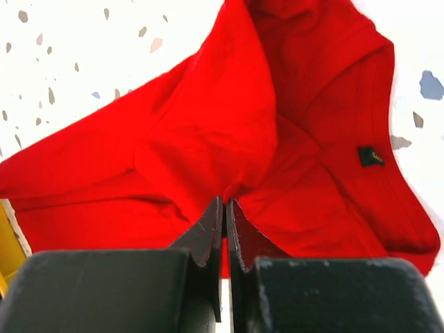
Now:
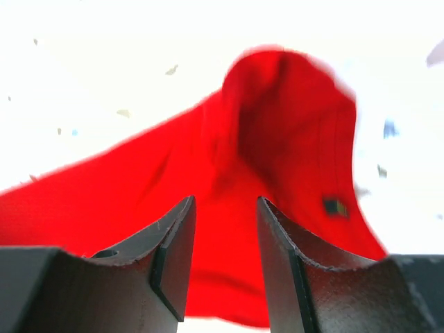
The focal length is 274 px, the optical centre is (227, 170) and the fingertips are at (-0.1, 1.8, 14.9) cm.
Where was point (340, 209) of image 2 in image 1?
[375, 158]
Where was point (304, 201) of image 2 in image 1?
[340, 152]
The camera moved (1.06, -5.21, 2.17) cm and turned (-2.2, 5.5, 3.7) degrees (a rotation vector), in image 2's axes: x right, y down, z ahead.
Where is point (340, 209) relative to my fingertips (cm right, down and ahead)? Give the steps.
Match in image 1: (375, 158)
Lens distortion: small
With the camera's turn undone = (375, 158) rotated by (2.2, -5.5, -3.7) degrees = (342, 140)
Shift in y = 140 − 209 = -69 px
Pixels from centre = 140 − 170 = -30 px
Depth = (focal length × move down − pixels from centre × move ahead) ÷ shift = (274 × (-5.21) − (-30) × 2.17) ÷ (-69) = (-1427.54 − (-65.1)) ÷ (-69) = -1362.44 ÷ (-69) = 19.7 cm
Right of the camera = (x − centre x) × depth ÷ focal length = (340 − 227) × 19.7 ÷ 274 = 8.1 cm
Down from the camera = (y − centre y) × depth ÷ focal length = (209 − 170) × 19.7 ÷ 274 = 2.8 cm
Offset = (right, down, depth) − fingertips = (8.1, 2.8, 19.7) − (-0.1, 1.8, 14.9) = (8.2, 1.0, 4.8) cm
Is that point where the fingertips would close? no
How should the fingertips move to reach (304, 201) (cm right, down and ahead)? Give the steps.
Match in image 1: (340, 152)
Lens distortion: small
With the camera's turn undone = (340, 152) rotated by (2.2, -5.5, -3.7) degrees = (309, 136)
Shift in y = 136 − 201 = -65 px
Pixels from centre = 136 − 170 = -34 px
Depth = (focal length × move down − pixels from centre × move ahead) ÷ shift = (274 × (-5.21) − (-34) × 2.17) ÷ (-65) = (-1427.54 − (-73.78)) ÷ (-65) = -1353.76 ÷ (-65) = 20.8 cm
Right of the camera = (x − centre x) × depth ÷ focal length = (304 − 227) × 20.8 ÷ 274 = 5.8 cm
Down from the camera = (y − centre y) × depth ÷ focal length = (201 − 170) × 20.8 ÷ 274 = 2.4 cm
Offset = (right, down, depth) − fingertips = (5.8, 2.4, 20.8) − (-0.1, 1.8, 14.9) = (5.9, 0.6, 5.9) cm
Is that point where the fingertips would close? no
